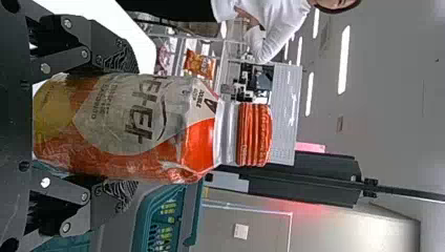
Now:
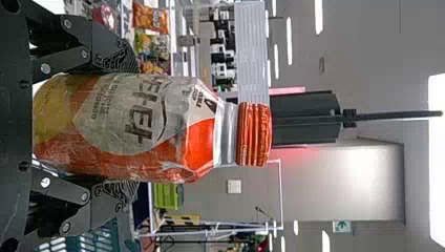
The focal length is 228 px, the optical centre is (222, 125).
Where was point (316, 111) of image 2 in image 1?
[338, 175]
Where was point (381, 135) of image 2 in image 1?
[396, 207]
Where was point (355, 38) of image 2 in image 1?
[376, 106]
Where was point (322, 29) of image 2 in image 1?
[344, 90]
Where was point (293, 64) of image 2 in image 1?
[310, 116]
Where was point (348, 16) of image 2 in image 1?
[372, 84]
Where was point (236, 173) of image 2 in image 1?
[245, 219]
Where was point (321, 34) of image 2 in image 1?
[343, 94]
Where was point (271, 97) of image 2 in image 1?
[296, 152]
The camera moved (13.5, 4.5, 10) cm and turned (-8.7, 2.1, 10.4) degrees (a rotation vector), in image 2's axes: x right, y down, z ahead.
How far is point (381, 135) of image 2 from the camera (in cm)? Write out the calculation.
Match in image 1: (396, 207)
Lens distortion: small
With the camera's turn undone = (396, 207) rotated by (8.7, -2.1, -10.4) degrees = (386, 139)
Disparity in x = 386 - 381 = 5 px, too small to triangulate
Depth ~ 234.7 cm
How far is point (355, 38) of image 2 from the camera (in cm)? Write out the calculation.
Match in image 1: (376, 106)
Lens distortion: small
With the camera's turn undone = (376, 106) rotated by (8.7, -2.1, -10.4) degrees = (360, 44)
Disparity in y = 44 - 38 = 6 px, too small to triangulate
Depth ~ 284.8 cm
